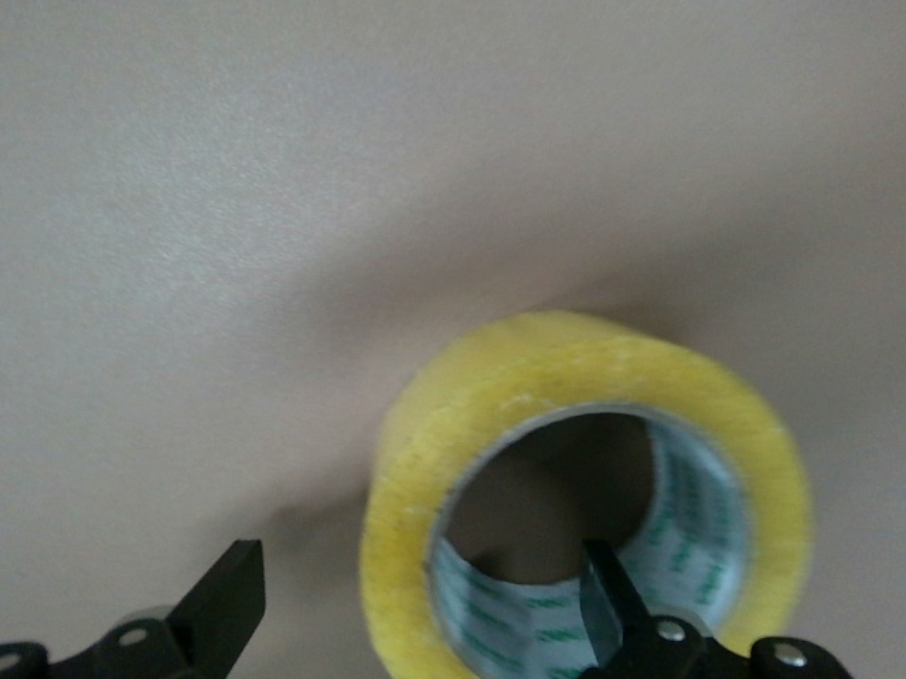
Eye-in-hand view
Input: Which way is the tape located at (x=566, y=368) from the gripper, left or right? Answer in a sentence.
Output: Pretty sure it's right.
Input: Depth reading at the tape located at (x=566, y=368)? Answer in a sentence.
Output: That's 11.5 cm.
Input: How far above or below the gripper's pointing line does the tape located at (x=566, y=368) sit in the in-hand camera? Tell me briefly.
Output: Target offset 6.2 cm up.
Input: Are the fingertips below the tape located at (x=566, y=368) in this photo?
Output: Yes.
